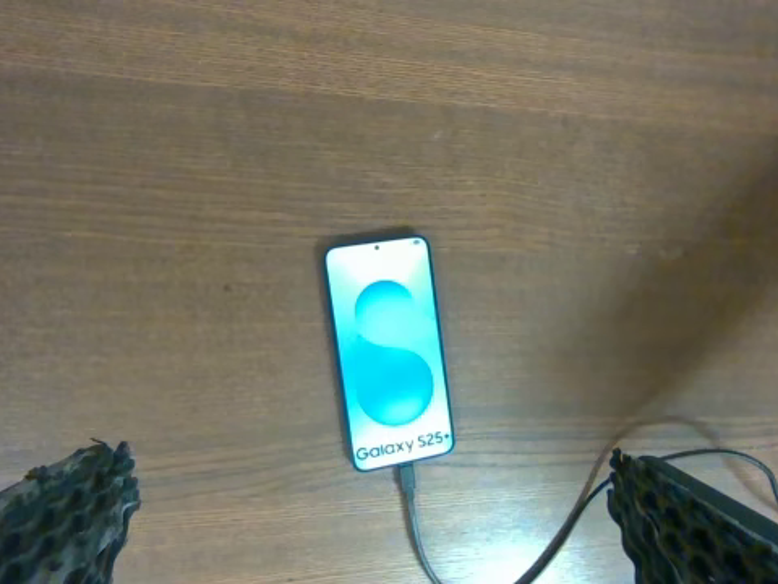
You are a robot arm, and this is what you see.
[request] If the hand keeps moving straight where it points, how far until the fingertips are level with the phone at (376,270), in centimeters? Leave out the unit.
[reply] 26.2
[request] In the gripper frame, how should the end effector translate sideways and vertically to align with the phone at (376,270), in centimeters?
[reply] left: 0.4 and down: 7.3
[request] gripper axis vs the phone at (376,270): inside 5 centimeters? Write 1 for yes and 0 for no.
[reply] 0
